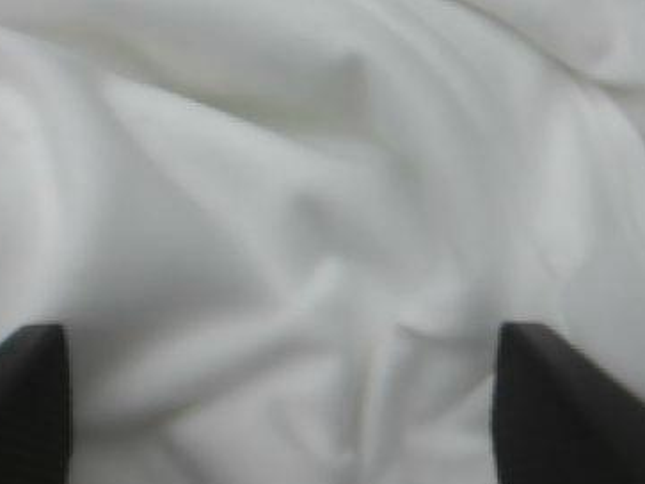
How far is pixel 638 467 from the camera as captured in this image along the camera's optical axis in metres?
0.09

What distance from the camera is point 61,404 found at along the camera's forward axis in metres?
0.12

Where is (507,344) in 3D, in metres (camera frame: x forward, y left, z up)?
(0.116, -0.024, -0.013)

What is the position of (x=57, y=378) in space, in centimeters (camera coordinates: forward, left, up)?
(11.3, 3.4, -1.7)

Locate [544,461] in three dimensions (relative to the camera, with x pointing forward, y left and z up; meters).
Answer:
(0.105, -0.025, -0.025)

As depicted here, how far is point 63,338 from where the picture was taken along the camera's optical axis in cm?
11.6

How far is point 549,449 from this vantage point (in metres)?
0.10

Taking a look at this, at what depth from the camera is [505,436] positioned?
0.12 meters

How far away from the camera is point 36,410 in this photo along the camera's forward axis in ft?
0.35

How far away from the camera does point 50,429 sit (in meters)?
0.11

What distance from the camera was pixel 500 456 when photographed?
0.398 feet

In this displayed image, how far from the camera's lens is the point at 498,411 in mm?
122
